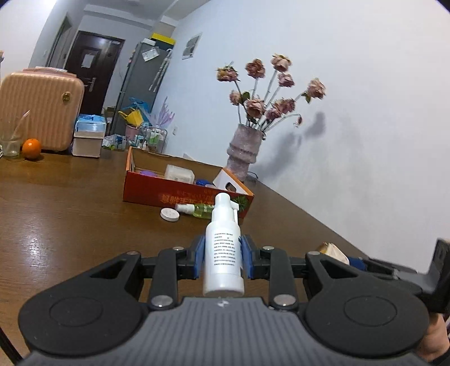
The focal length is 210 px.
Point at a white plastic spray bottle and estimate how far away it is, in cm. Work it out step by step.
Location: (224, 248)
Endpoints: (205, 244), (240, 245)
Apparent span = sqrt((240 - 205)**2 + (245 - 244)**2) = 35 px
Real span ~ 2.3 cm
Distance from the camera = focal length * real span / apparent span = 210 * 2.3 / 35 = 13.8 cm
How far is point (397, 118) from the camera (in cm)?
54.6
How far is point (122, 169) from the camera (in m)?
0.589
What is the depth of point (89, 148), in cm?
55.8
